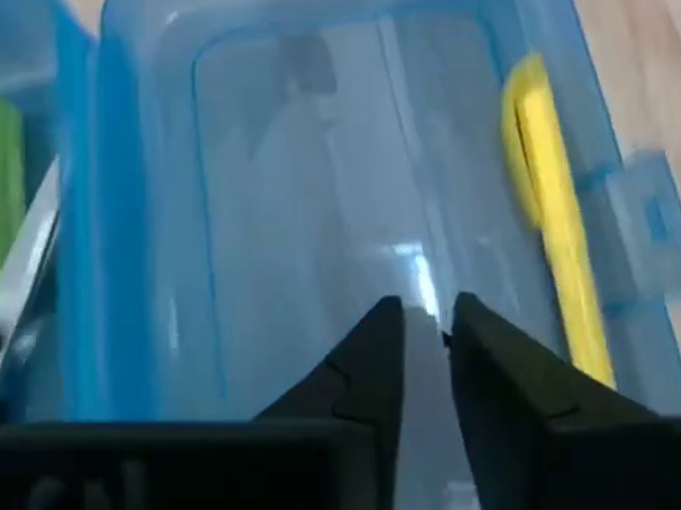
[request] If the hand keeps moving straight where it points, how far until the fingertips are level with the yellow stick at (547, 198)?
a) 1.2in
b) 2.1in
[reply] a
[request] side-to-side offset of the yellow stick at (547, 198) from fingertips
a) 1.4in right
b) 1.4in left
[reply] a
